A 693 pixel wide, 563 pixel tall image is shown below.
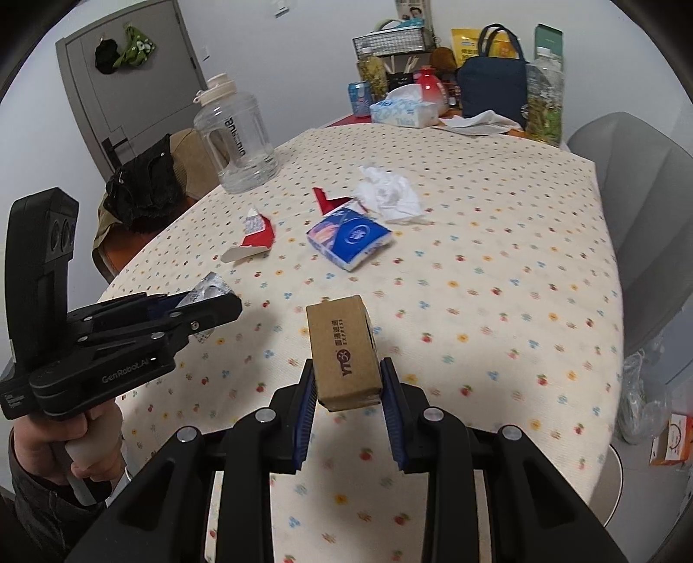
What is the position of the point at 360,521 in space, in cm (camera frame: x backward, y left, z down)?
(-11.0, -0.8, 12.6)

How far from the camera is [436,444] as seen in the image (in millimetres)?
66

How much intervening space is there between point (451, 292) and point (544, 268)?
0.10m

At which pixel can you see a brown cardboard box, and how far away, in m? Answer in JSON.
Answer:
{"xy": [344, 351], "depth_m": 0.108}

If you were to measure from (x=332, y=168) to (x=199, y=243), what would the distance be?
0.24 meters

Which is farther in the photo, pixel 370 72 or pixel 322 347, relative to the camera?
pixel 370 72

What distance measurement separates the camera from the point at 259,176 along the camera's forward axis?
42.2cm

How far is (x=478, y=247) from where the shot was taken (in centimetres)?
22.4

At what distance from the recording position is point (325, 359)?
0.11 m

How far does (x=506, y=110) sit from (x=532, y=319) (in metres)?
0.57

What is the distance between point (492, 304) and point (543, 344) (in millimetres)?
52

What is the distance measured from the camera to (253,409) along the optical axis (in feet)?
0.56

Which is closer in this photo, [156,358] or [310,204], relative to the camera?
[156,358]

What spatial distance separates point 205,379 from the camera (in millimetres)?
193

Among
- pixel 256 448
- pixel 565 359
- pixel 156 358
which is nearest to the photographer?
pixel 256 448

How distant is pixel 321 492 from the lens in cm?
12.6

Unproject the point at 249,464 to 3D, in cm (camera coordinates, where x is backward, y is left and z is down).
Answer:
(-5.4, 2.4, 4.2)

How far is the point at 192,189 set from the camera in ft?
1.93
